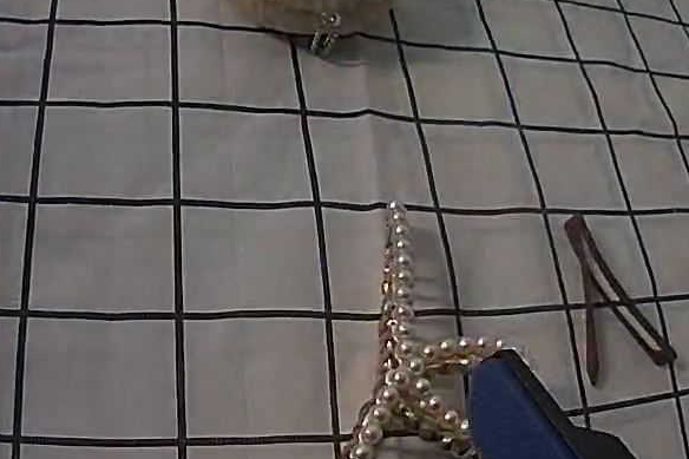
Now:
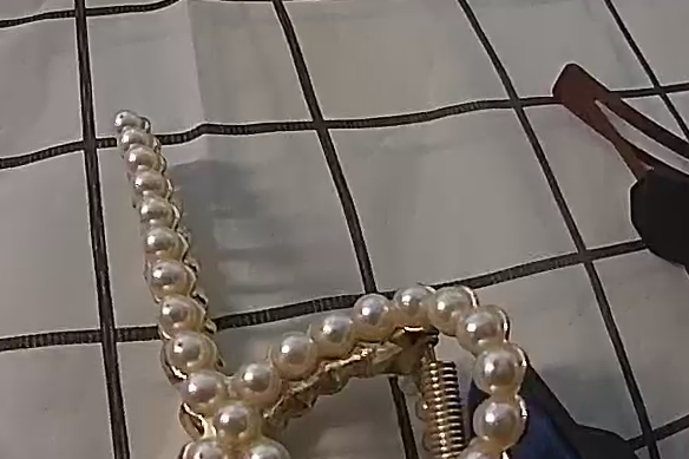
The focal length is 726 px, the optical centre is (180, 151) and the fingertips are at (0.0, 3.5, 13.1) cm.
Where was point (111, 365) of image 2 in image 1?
[329, 332]
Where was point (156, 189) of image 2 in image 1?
[401, 240]
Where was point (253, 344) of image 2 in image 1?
[421, 328]
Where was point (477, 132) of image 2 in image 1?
[520, 226]
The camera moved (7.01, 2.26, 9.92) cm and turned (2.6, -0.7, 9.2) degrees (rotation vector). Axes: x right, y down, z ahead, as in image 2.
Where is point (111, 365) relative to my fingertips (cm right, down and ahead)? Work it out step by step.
Same point in image 1: (329, 332)
Lens distortion: small
Without the rotation = (329, 332) rotated by (-2.6, 0.7, -9.2) degrees = (370, 340)
Disparity in x = 370 - 111 = 259 px
Pixels from centre = 370 - 180 = 190 px
Depth = (focal length × move right - pixels from centre × move ahead) / disparity = (726 × 7.01 - 190 × 9.92) / 259 = (5089.26 - 1884.8) / 259 = 3204.46 / 259 = 12.4 cm
Right of the camera = (x - centre x) × depth / focal length = (111 - 180) × 12.4 / 726 = -1.2 cm
Down from the camera = (y - centre y) × depth / focal length = (365 - 151) × 12.4 / 726 = 3.7 cm
From the fingertips = (right, down, depth) - fingertips = (-1.2, 3.7, 12.4) - (0.0, 3.5, 13.1) = (-1.2, 0.2, -0.7) cm
Would the fingertips close on that exact spot? yes
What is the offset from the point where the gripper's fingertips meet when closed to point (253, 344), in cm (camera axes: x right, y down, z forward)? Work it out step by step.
Same point in image 1: (421, 328)
Lens distortion: too large to triangulate
Depth ≈ 12.0 cm
Right of the camera = (x - centre x) × depth / focal length = (253 - 180) × 12.0 / 726 = 1.2 cm
Down from the camera = (y - centre y) × depth / focal length = (344 - 151) × 12.0 / 726 = 3.2 cm
From the fingertips = (right, down, depth) - fingertips = (1.2, 3.2, 12.0) - (0.0, 3.5, 13.1) = (1.2, -0.3, -1.1) cm
Would the fingertips close on that exact spot? yes
